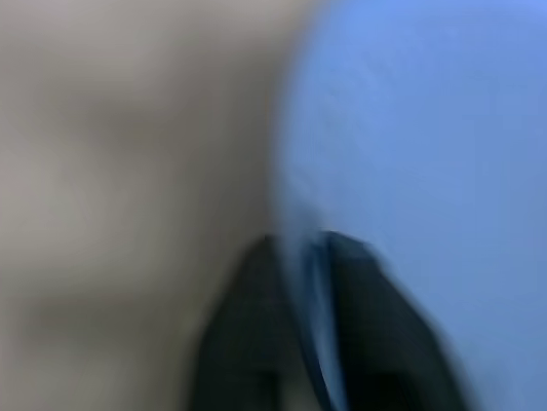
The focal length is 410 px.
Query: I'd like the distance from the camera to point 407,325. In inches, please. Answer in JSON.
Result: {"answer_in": 2.7}
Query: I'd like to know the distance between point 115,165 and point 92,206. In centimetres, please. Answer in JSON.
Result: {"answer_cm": 1.3}
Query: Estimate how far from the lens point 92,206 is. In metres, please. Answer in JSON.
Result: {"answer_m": 0.104}
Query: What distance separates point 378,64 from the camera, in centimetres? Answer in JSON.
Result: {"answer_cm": 12.5}
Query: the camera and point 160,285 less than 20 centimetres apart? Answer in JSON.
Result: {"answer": true}
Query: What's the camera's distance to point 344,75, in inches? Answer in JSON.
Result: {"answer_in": 4.7}
